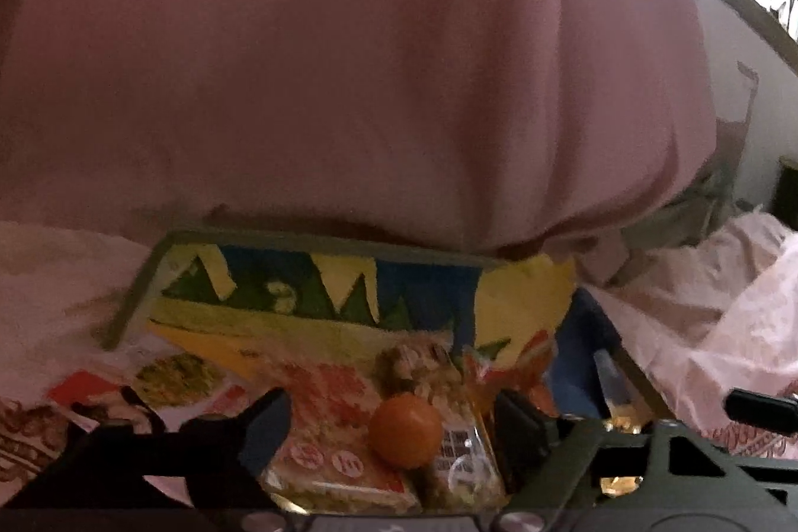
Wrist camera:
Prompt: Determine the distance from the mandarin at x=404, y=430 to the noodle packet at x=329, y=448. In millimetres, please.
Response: ~34 mm

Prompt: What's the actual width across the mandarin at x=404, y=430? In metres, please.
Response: Somewhere near 0.035 m.

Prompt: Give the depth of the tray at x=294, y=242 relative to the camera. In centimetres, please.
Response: Somewhere near 35.5 cm.

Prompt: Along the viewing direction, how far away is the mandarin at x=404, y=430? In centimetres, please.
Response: Somewhere near 18.5 cm.

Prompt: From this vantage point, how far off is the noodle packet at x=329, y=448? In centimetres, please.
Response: Around 17.6 cm.

